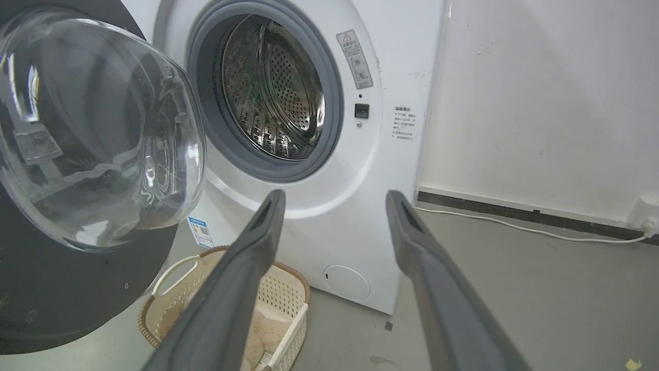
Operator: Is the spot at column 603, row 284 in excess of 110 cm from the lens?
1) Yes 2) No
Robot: 2
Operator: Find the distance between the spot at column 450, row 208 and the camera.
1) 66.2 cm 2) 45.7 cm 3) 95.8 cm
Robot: 3
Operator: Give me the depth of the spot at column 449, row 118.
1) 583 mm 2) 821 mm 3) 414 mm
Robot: 2
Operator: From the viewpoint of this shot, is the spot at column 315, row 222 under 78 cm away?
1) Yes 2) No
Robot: 1
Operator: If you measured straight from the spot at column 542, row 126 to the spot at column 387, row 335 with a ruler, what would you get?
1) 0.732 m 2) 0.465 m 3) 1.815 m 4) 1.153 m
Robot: 1
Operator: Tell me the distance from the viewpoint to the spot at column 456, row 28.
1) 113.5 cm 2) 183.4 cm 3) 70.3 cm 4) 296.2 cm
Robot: 3
